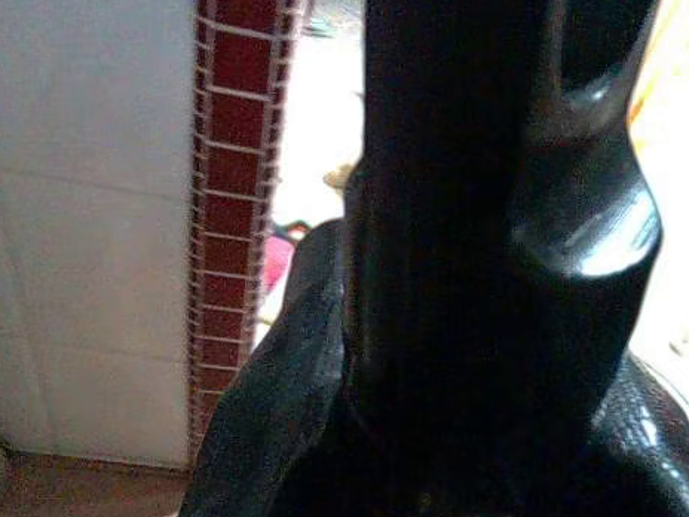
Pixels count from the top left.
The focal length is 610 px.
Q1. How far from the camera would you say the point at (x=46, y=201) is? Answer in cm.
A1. 58.2cm

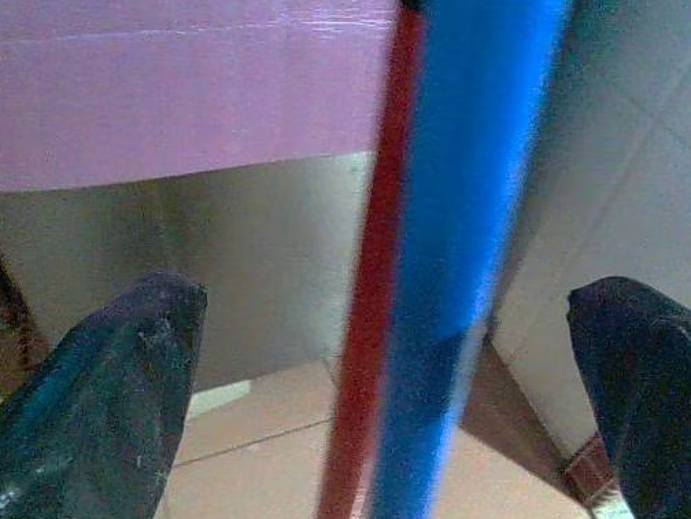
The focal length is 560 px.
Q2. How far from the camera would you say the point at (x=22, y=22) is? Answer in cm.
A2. 38.5cm

